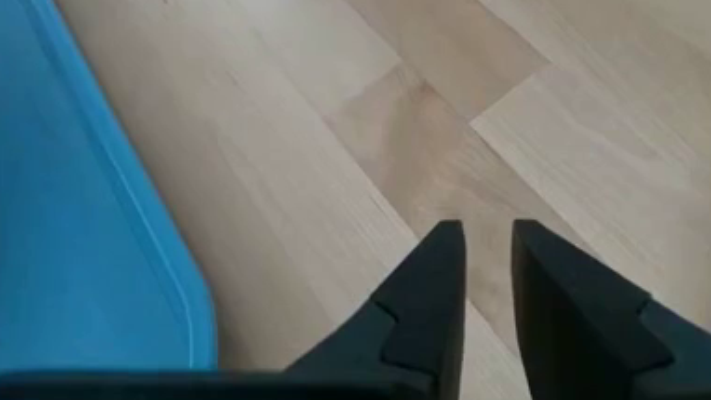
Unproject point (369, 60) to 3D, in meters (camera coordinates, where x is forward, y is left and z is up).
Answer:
(0.262, -0.007, 0.062)

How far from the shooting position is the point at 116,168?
0.277 meters

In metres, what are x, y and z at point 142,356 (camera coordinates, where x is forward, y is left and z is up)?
(0.238, 0.078, -0.057)

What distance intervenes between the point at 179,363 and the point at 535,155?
0.498ft

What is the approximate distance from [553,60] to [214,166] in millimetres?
147

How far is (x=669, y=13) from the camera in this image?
230 millimetres

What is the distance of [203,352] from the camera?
203 mm

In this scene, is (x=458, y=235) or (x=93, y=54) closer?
(x=458, y=235)

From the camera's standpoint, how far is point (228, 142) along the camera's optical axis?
0.861 feet

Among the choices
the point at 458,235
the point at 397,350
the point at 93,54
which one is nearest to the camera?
the point at 397,350

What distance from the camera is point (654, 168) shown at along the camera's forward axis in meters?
0.205

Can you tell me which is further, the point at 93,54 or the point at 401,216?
the point at 93,54

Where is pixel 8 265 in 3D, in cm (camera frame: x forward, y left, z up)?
(27.6, 14.7, -2.7)

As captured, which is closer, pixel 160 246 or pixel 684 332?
pixel 684 332

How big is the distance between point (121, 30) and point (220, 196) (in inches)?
4.77

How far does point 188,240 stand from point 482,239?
0.115 meters

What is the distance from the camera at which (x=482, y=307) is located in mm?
203

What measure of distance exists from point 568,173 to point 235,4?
185mm

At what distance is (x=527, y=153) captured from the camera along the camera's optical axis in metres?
0.222

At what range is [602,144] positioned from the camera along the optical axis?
0.215 meters

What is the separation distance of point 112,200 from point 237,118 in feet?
0.212

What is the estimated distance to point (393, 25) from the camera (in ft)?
0.875

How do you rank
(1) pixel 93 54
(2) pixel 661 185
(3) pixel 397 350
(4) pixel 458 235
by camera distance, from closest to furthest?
(3) pixel 397 350 → (4) pixel 458 235 → (2) pixel 661 185 → (1) pixel 93 54
